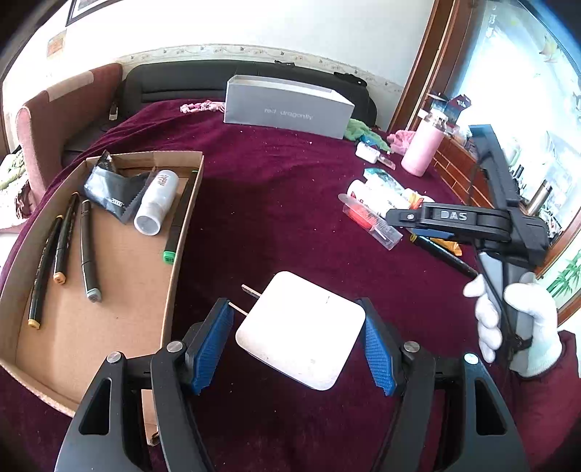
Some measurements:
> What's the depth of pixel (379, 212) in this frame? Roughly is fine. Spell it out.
Twenty-nine centimetres
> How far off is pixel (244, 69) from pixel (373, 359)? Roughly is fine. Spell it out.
One hundred fifty-six centimetres
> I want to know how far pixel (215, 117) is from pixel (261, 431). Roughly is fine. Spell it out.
Fifty-six centimetres
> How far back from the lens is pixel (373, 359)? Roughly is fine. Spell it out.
Eight centimetres
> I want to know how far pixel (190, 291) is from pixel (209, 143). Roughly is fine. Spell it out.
Twenty-eight centimetres
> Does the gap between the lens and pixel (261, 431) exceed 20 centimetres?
No
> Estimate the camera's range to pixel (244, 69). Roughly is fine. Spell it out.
One hundred six centimetres
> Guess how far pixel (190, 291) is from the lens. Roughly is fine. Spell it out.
Seventeen centimetres
